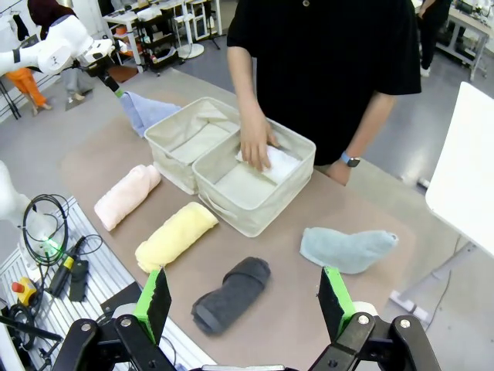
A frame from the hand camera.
[request] The white towel seen at column 282, row 162 or the yellow roll seen at column 182, row 229, farther from camera?
[reply] the white towel
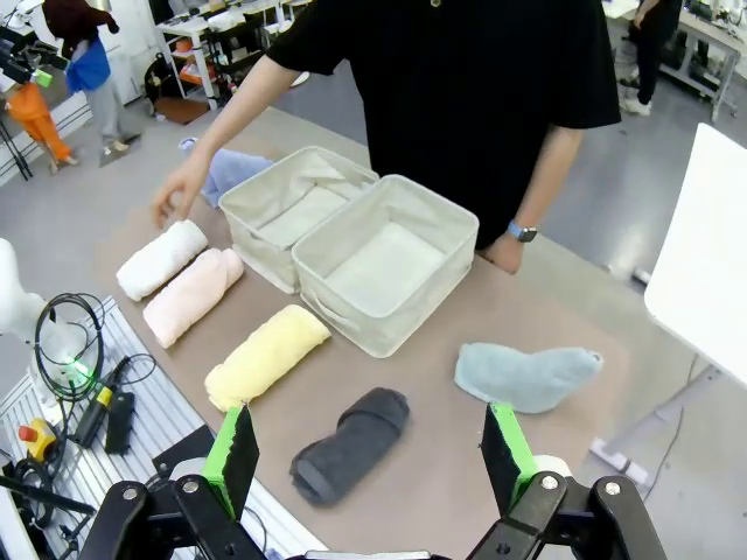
[request] The yellow roll seen at column 278, row 344 or the light blue cone towel seen at column 532, row 382, farther from camera?
[reply] the yellow roll
